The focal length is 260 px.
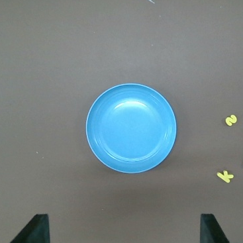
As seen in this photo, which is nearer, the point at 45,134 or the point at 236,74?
the point at 236,74

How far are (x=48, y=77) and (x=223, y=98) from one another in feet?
1.311

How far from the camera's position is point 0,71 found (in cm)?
60.5

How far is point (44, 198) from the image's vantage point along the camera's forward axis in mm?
618

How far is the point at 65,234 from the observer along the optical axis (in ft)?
2.031

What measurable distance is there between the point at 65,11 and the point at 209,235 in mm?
573

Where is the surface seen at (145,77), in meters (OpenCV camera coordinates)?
(0.054, -0.100, 0.575)

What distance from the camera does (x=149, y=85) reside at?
0.576m

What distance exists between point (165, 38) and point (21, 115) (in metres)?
0.372

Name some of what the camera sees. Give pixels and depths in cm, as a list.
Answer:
- empty blue plate (131, 128): 57.9 cm

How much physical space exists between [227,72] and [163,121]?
0.180m

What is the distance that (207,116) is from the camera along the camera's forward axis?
56.8cm

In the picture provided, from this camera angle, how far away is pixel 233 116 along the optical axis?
56.1cm

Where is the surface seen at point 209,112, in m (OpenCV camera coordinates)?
(0.199, -0.021, 0.567)

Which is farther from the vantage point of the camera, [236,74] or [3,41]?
[3,41]

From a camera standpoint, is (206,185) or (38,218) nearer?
(38,218)

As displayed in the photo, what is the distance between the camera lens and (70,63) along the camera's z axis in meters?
0.589

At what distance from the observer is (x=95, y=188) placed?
0.604 m
